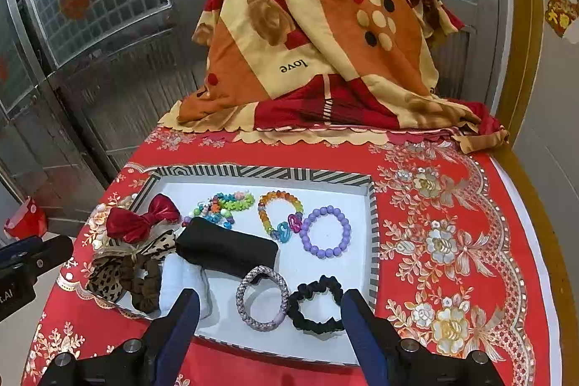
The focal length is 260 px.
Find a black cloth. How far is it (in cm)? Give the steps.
Location: (206, 245)
Edges: (179, 235), (273, 265)
Size in the image = sqrt((273 - 179)^2 + (265 - 235)^2) = 99 px
Physical size: about 10.7 cm
Depth = focal length * physical size / size in the image = 260 * 10.7 / 99 = 28.1 cm
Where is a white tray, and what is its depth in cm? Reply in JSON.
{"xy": [190, 185], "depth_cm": 39.8}
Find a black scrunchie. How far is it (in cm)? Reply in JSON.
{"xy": [306, 290], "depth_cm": 25.3}
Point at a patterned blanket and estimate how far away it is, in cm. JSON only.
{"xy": [325, 37], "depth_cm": 40.5}
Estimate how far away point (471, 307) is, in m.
0.212
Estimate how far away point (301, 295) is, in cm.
25.4
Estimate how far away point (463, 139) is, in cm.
35.8
